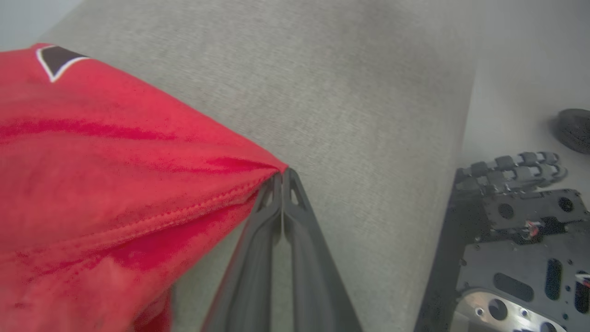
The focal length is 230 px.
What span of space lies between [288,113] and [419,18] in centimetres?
16.2

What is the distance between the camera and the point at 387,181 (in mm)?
155

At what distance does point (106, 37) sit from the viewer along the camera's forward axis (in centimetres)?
19.9

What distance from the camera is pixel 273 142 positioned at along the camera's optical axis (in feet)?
0.522

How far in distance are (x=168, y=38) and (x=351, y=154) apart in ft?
0.602

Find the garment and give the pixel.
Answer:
[92,161]

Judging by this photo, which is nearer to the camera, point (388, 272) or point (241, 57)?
point (388, 272)

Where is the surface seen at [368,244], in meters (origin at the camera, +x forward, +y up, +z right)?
(0.141, -0.054, 0.047)

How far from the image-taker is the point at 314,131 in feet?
0.539

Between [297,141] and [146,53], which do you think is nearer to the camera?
[297,141]

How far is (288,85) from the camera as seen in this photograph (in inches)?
6.87

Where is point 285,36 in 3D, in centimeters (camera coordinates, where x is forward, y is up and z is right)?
(19.1, 10.4, -0.7)

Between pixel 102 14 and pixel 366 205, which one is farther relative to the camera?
pixel 102 14

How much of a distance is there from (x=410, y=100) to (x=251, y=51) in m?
0.134

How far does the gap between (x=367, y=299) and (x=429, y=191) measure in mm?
81

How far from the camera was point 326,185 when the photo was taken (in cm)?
15.3

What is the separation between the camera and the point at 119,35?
19.9 centimetres

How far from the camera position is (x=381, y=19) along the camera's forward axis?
20.6cm
